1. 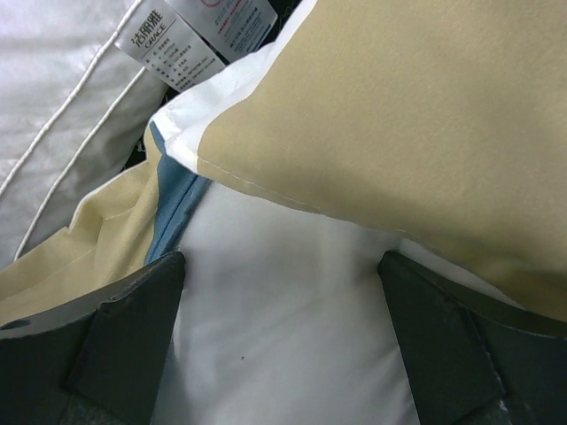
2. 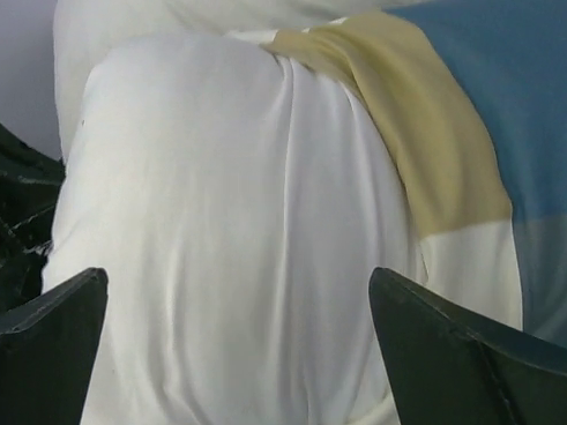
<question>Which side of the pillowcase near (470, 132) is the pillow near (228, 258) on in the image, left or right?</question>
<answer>Left</answer>
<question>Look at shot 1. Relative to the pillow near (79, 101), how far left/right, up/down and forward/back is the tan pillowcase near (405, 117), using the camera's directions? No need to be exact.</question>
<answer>Right 166 millimetres; down 45 millimetres; back 120 millimetres</answer>
